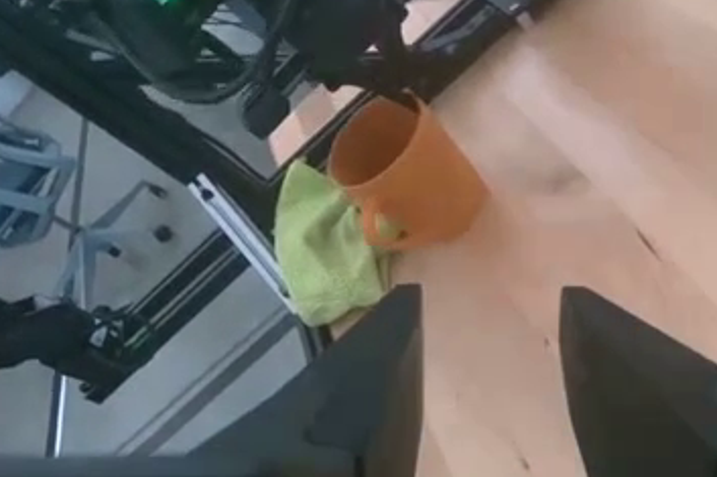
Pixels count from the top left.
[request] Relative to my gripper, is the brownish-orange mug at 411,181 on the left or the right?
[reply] left
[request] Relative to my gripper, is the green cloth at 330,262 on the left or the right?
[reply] left
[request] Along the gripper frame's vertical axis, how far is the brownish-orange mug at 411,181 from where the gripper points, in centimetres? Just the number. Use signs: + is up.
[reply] -8.9
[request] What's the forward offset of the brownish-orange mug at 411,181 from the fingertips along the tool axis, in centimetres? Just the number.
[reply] 33.0
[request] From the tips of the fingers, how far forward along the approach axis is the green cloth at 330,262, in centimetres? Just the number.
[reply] 39.1
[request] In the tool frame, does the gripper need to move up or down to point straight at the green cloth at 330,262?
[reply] down
